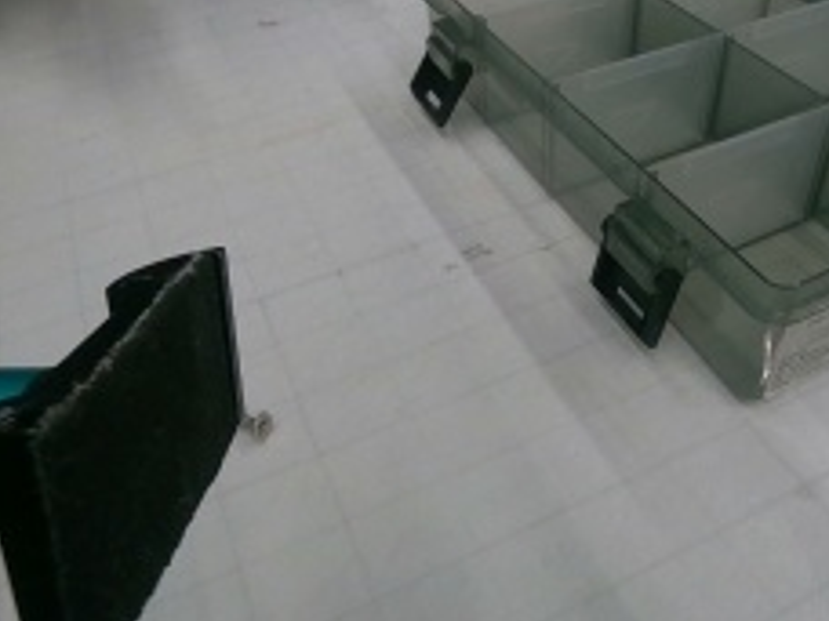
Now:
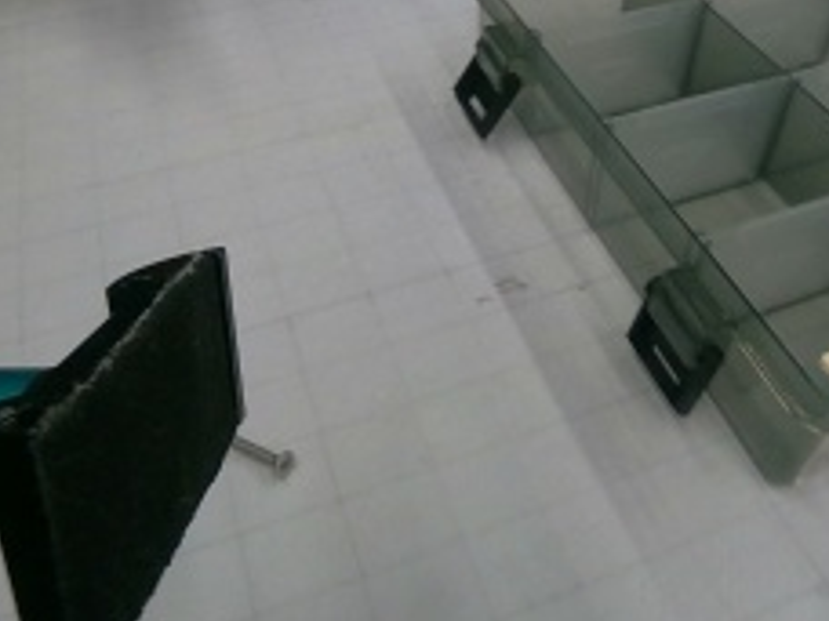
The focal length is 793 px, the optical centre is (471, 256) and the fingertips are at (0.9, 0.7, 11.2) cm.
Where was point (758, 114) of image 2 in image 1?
[698, 72]
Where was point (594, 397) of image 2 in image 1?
[564, 342]
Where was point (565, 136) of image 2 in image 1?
[521, 120]
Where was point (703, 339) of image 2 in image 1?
[660, 262]
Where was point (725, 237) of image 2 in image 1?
[671, 166]
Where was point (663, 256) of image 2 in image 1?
[615, 194]
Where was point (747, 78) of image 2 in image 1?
[683, 38]
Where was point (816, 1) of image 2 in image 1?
out of view
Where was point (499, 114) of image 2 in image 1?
[454, 102]
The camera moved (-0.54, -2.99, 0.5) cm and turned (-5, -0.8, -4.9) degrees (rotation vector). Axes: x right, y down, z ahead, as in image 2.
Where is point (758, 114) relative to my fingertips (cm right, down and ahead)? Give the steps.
Same point in image 1: (698, 72)
Lens distortion: small
With the camera's turn undone = (698, 72) rotated by (5, 0.8, 4.9) degrees = (734, 18)
Parallax in y = 18 − 114 = -96 px
Pixels from centre = 18 − 256 = -238 px
Depth = (focal length × move down − pixels from centre × move ahead) ÷ parallax = (793 × (-2.99) − (-238) × 0.5) ÷ (-96) = (-2371.07 − (-119)) ÷ (-96) = -2252.07 ÷ (-96) = 23.5 cm
Right of the camera = (x − centre x) × depth ÷ focal length = (758 − 471) × 23.5 ÷ 793 = 8.5 cm
Down from the camera = (y − centre y) × depth ÷ focal length = (114 − 256) × 23.5 ÷ 793 = -4.2 cm
From the fingertips = (right, down, depth) − fingertips = (8.5, -4.2, 23.5) − (0.9, 0.7, 11.2) = (7.6, -4.9, 12.3) cm
Between the fingers? no
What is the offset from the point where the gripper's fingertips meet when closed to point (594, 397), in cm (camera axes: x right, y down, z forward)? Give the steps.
Same point in image 1: (564, 342)
Lens distortion: small
With the camera's turn undone = (564, 342) rotated by (5, 0.8, 4.9) degrees = (570, 281)
Parallax in y = 281 − 397 = -116 px
Pixels from centre = 281 − 256 = 25 px
Depth = (focal length × move down − pixels from centre × move ahead) ÷ parallax = (793 × (-2.99) − 25 × 0.5) ÷ (-116) = (-2371.07 − 12.5) ÷ (-116) = -2383.57 ÷ (-116) = 20.5 cm
Right of the camera = (x − centre x) × depth ÷ focal length = (594 − 471) × 20.5 ÷ 793 = 3.2 cm
Down from the camera = (y − centre y) × depth ÷ focal length = (397 − 256) × 20.5 ÷ 793 = 3.6 cm
From the fingertips = (right, down, depth) − fingertips = (3.2, 3.6, 20.5) − (0.9, 0.7, 11.2) = (2.3, 2.9, 9.3) cm
Between the fingers? no
